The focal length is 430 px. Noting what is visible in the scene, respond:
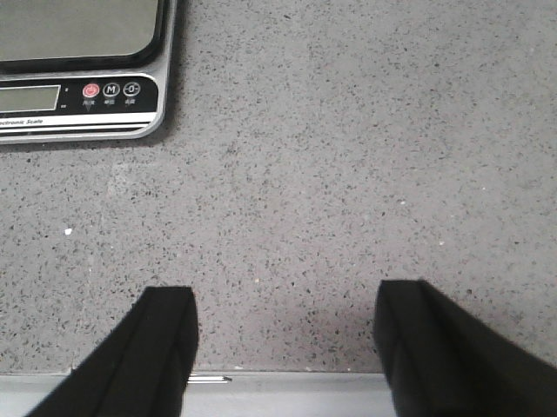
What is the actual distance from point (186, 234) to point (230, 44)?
0.16 metres

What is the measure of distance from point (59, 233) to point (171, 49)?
0.17 meters

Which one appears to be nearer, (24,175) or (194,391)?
(194,391)

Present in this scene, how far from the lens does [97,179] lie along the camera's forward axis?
0.988 ft

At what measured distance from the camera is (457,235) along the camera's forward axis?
27.1 centimetres

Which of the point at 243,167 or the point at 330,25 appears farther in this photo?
the point at 330,25

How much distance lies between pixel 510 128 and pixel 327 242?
155 millimetres

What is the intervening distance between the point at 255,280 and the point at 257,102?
5.35 inches

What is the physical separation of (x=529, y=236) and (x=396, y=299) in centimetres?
21.2

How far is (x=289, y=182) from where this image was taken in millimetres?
292

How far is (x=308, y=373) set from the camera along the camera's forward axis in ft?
0.80

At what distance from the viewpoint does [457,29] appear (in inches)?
13.53

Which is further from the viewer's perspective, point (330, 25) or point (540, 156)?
point (330, 25)

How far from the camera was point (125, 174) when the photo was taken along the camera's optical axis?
302mm

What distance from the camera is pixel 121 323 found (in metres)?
0.09

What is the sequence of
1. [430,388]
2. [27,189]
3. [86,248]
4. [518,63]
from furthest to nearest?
[518,63] → [27,189] → [86,248] → [430,388]

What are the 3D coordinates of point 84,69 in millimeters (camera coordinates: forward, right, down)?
(311, -138, -93)

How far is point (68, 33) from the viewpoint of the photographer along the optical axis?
1.028 feet

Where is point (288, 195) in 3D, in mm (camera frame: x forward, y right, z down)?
(288, 9, -2)

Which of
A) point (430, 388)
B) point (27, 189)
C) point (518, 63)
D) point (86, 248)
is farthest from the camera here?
point (518, 63)

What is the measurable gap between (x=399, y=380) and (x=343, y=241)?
0.18m

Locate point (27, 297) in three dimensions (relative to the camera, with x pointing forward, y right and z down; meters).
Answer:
(0.268, -0.154, 0.061)

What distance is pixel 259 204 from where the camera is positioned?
0.29 metres
